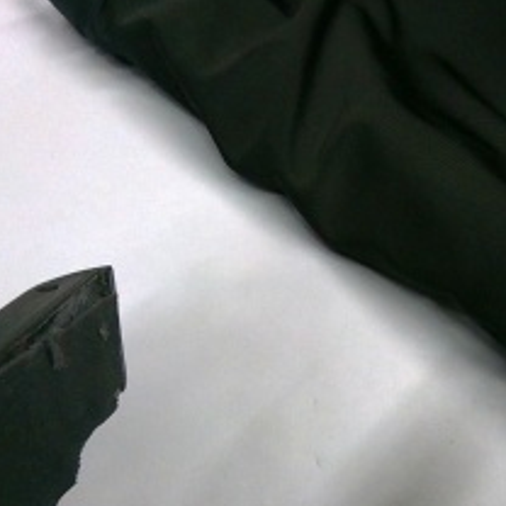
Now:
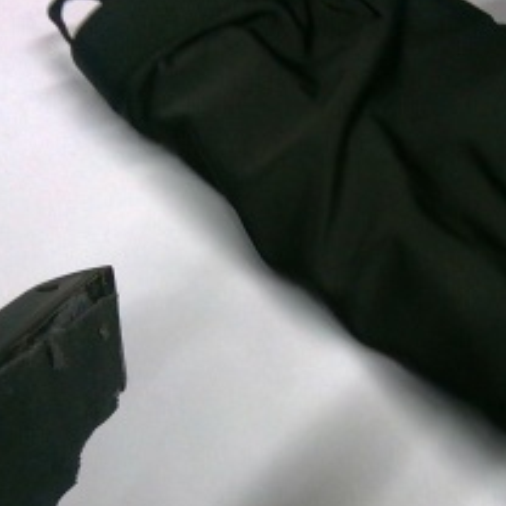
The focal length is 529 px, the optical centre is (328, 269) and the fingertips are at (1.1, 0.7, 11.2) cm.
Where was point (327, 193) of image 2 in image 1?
[295, 94]
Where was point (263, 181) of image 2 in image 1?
[228, 78]
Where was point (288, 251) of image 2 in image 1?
[254, 155]
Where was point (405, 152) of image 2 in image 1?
[383, 43]
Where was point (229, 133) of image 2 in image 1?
[194, 40]
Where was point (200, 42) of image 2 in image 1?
out of view
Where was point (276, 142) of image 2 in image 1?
[243, 47]
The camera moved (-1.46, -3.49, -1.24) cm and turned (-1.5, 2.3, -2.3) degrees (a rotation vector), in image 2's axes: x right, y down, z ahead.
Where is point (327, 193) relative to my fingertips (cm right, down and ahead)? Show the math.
In image 1: (295, 94)
Lens distortion: small
With the camera's turn undone = (295, 94) rotated by (1.5, -2.3, 2.3) degrees = (281, 76)
Disparity in y = 76 - 193 = -117 px
Pixels from centre = 76 - 269 = -193 px
Depth = (focal length * move down - pixels from centre * move ahead) / disparity = (529 * (-3.49) - (-193) * (-1.24)) / (-117) = (-1846.21 - 239.32) / (-117) = -2085.53 / (-117) = 17.8 cm
Right of the camera = (x - centre x) * depth / focal length = (327 - 328) * 17.8 / 529 = 0.0 cm
Down from the camera = (y - centre y) * depth / focal length = (193 - 269) * 17.8 / 529 = -2.6 cm
From the fingertips = (right, down, depth) - fingertips = (0.0, -2.6, 17.8) - (1.1, 0.7, 11.2) = (-1.1, -3.3, 6.6) cm
Between the fingers? no
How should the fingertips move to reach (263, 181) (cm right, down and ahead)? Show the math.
In image 1: (228, 78)
Lens distortion: small
With the camera's turn undone = (228, 78) rotated by (1.5, -2.3, 2.3) degrees = (213, 56)
Disparity in y = 56 - 181 = -125 px
Pixels from centre = 56 - 269 = -213 px
Depth = (focal length * move down - pixels from centre * move ahead) / disparity = (529 * (-3.49) - (-213) * (-1.24)) / (-125) = (-1846.21 - 264.12) / (-125) = -2110.33 / (-125) = 16.9 cm
Right of the camera = (x - centre x) * depth / focal length = (263 - 328) * 16.9 / 529 = -2.1 cm
Down from the camera = (y - centre y) * depth / focal length = (181 - 269) * 16.9 / 529 = -2.8 cm
From the fingertips = (right, down, depth) - fingertips = (-2.1, -2.8, 16.9) - (1.1, 0.7, 11.2) = (-3.2, -3.5, 5.7) cm
Between the fingers? no
